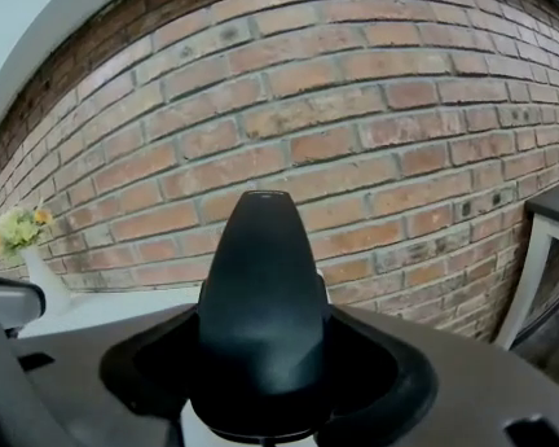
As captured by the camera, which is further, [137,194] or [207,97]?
[137,194]

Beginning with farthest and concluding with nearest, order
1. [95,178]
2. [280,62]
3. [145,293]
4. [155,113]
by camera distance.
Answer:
[145,293] → [95,178] → [155,113] → [280,62]

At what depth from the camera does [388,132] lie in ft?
0.92

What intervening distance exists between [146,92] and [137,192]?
19.4 cm

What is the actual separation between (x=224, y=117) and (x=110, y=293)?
539mm

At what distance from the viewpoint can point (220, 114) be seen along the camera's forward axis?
0.28m

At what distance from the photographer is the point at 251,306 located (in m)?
0.09

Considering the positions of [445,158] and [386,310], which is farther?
[386,310]

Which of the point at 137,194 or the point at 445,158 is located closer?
the point at 445,158

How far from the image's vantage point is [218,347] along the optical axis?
80 mm

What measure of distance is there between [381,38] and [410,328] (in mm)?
404

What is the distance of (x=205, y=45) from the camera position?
9.58 inches

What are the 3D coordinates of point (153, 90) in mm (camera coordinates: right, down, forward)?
(-230, -240, 269)

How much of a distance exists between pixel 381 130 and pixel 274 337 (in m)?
0.33

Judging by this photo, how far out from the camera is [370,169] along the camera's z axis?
302 millimetres

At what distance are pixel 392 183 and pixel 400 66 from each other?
0.20m

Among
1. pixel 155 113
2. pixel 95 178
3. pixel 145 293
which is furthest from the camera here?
pixel 145 293

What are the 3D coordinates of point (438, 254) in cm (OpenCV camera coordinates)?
(32.6, 7.0, 34.7)

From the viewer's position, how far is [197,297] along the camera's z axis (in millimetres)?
359

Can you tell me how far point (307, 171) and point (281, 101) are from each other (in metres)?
0.12

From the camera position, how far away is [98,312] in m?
0.34

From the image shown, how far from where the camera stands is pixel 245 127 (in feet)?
0.95

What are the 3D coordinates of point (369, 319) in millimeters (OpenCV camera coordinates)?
(43, 46, 86)
